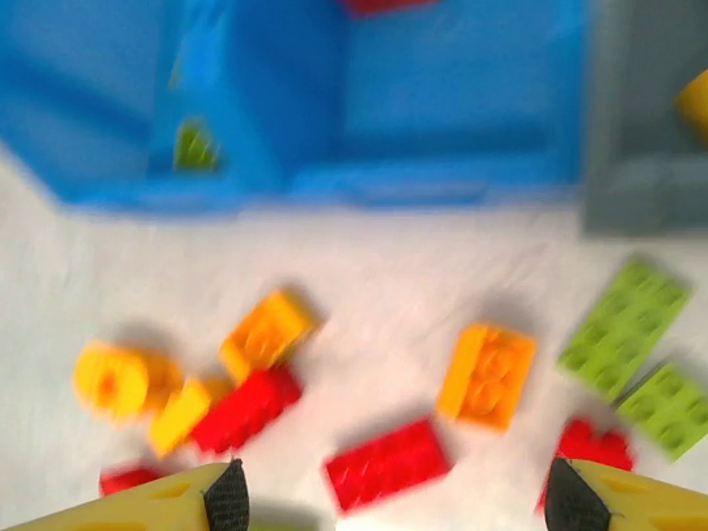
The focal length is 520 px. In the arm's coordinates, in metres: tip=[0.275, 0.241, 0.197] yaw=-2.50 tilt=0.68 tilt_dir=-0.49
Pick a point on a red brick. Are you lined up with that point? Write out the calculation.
Red brick: at (387, 464)
Spot straight below the gripper: (507, 412)
Error right in the picture ≈ -0.063 m
Error up in the picture ≈ -0.027 m
Picture right, in the arm's axes = (cos(yaw), sin(yaw)) = (cos(-2.50), sin(-2.50)) = (-0.801, -0.598)
Picture up, in the arm's axes = (-sin(yaw), cos(yaw)) = (0.598, -0.801)
Move = error right · picture right + error up · picture up = -0.063 · (-0.801, -0.598) + (-0.027) · (0.598, -0.801) = (0.034, 0.059) m
New position = tip + move = (0.275, 0.241) + (0.034, 0.059) = (0.309, 0.300) m
Distance to move = √(0.034² + 0.059²) = 0.068 m
Lined up (within 0.02 m)? 0.068 ≥ 0.02, so no
